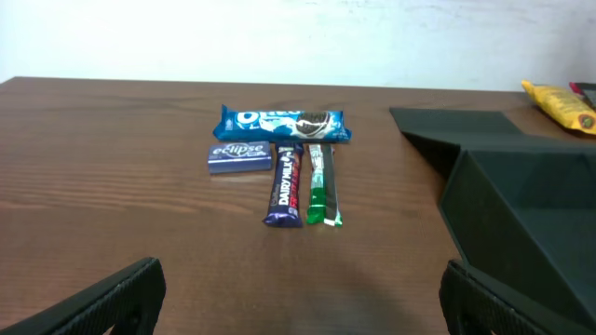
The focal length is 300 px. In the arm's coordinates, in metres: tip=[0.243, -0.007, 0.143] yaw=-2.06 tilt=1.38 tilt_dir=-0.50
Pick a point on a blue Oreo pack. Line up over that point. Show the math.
Blue Oreo pack: at (274, 126)
Spot straight below the gripper: below the picture
Gap right in the picture ≈ -0.031 m
Gap up in the picture ≈ 0.307 m
Picture right, in the arm's axes = (cos(yaw), sin(yaw)) = (cos(-2.06), sin(-2.06)) = (-0.470, -0.883)
Picture up, in the arm's axes = (-sin(yaw), cos(yaw)) = (0.883, -0.470)
Move = gap right × picture right + gap up × picture up = -0.031 × (-0.470, -0.883) + 0.307 × (0.883, -0.470) = (0.286, -0.117) m
New position = tip + move = (0.243, -0.007) + (0.286, -0.117) = (0.529, -0.124) m
Distance to move = √(0.286² + (-0.117)²) = 0.309 m
Lined up to begin with (within 0.02 m)? 0.309 ≥ 0.02, so no
